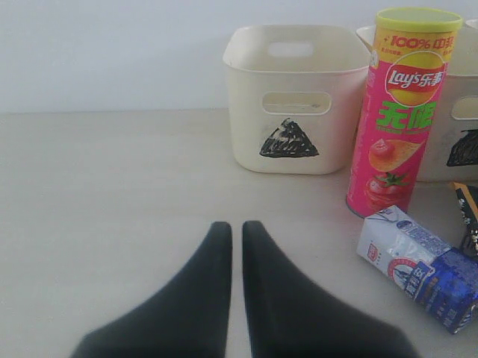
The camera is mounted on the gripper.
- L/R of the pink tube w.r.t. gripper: right
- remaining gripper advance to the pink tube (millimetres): 237
